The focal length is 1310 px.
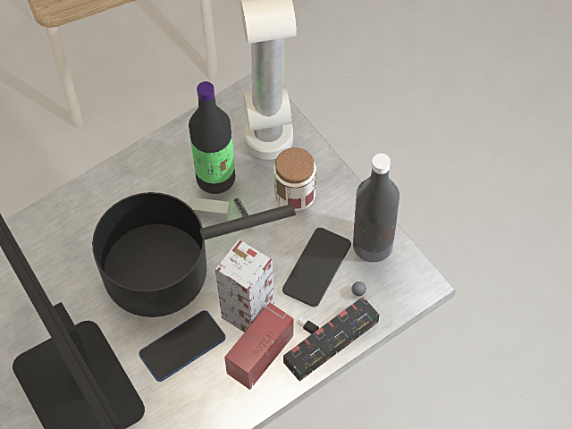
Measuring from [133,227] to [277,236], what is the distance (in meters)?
0.27

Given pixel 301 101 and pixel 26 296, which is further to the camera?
pixel 301 101

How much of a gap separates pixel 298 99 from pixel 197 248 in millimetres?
1097

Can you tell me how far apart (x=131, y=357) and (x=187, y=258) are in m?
0.22

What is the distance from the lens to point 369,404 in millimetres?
3046

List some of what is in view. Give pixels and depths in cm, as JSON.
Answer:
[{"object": "jar", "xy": [295, 179], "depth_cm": 238.2}, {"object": "pot", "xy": [160, 250], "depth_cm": 244.3}]

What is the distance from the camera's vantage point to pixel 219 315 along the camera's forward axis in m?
2.38

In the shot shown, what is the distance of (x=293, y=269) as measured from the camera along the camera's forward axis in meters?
2.42

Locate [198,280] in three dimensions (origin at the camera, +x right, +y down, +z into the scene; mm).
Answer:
(-157, 119, 2364)

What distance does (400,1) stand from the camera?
11.848ft

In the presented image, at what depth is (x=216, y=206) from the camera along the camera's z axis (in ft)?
8.09

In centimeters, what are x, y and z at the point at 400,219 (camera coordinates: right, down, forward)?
(28.8, 1.2, 328.1)

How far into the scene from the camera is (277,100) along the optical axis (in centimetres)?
238.4

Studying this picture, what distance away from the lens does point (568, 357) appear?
3.10m

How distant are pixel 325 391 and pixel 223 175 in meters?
0.81

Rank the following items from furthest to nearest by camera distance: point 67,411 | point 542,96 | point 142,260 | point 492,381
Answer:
point 542,96 > point 492,381 > point 142,260 > point 67,411

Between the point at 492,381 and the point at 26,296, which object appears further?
the point at 492,381

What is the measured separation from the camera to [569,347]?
310.9cm
